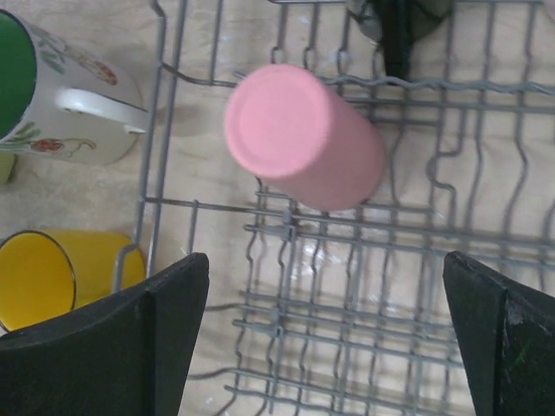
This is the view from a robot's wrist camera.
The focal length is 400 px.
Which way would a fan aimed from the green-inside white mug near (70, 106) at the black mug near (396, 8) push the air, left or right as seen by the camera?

right

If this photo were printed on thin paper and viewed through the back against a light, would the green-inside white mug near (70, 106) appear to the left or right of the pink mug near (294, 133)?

right

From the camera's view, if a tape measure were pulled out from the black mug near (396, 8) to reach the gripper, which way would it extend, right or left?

left

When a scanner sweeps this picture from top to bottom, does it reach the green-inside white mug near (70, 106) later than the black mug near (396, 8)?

yes

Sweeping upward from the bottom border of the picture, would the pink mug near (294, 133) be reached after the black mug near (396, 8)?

no

